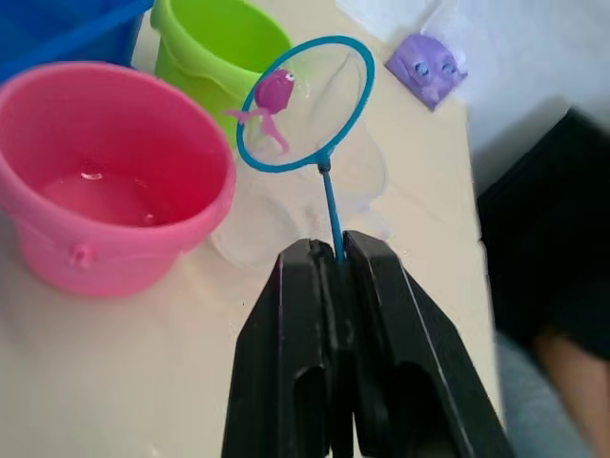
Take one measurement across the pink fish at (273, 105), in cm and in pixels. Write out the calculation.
Real size ≈ 2.8 cm
Edge pixels: (261, 123), (293, 76)
Size in pixels = √((293 - 261)² + (123 - 76)²) = 57 px
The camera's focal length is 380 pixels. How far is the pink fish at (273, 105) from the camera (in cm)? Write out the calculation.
Distance = focal length · real size / size in pixels = 380 · 2.8 / 57 = 18.7 cm
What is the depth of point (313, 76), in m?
0.18
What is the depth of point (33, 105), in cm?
16.9
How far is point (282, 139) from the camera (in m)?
0.20
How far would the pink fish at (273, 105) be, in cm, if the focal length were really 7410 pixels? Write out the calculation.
Distance = focal length · real size / size in pixels = 7410 · 2.8 / 57 = 364.0 cm
